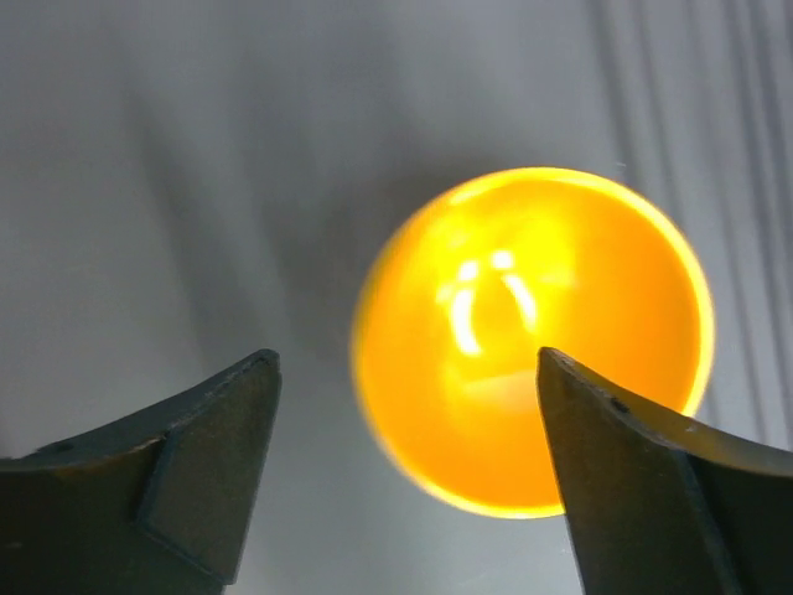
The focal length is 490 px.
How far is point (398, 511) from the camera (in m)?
0.219
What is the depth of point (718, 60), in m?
0.190
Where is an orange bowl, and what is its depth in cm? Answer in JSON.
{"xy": [529, 259], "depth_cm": 17.9}
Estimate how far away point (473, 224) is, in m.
0.164
